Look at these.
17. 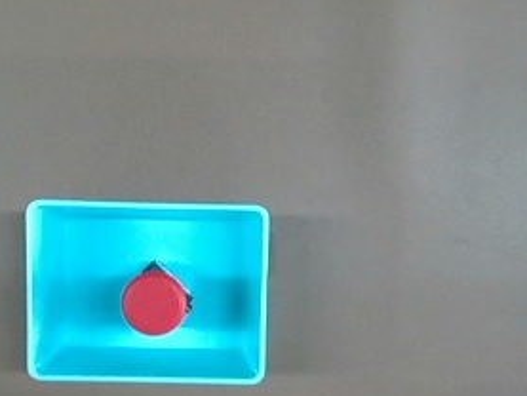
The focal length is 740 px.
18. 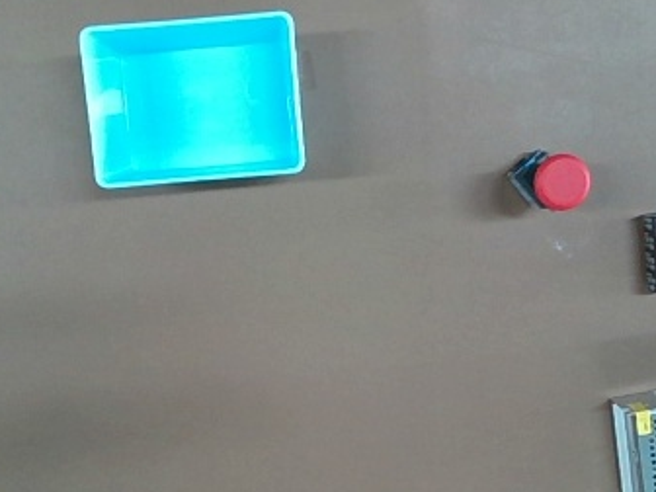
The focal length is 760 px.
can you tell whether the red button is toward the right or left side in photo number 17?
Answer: Left
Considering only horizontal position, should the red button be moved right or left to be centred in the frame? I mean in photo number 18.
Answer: Left
